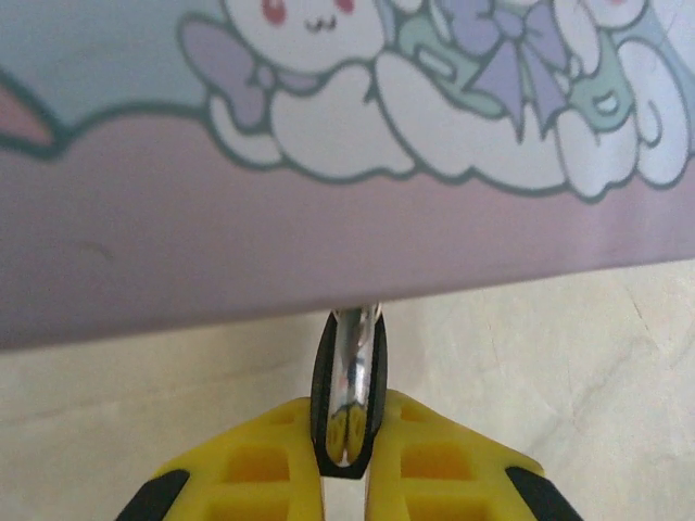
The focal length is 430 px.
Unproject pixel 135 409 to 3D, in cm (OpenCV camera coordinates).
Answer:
(-4.5, 3.2, 9.3)

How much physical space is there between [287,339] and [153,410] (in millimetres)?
35

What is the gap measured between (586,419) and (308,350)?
136 millimetres

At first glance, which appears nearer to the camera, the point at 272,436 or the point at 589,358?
the point at 272,436

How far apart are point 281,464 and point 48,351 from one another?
54 mm

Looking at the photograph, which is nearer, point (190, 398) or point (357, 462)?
point (357, 462)

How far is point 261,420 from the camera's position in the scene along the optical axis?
0.077 m

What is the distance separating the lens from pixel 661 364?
21.3 cm

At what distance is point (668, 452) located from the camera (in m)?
0.212

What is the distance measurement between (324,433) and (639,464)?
20.1 cm

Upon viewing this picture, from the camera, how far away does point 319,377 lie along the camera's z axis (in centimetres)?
7.5

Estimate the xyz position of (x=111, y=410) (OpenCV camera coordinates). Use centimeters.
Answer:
(-4.9, 3.2, 9.0)

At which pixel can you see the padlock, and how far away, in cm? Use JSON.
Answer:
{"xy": [348, 392], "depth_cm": 7.2}

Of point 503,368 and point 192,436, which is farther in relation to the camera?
point 503,368

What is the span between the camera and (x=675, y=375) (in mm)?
220

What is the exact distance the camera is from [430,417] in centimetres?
7.9

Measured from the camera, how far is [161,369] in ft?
0.314

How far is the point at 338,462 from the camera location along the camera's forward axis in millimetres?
67
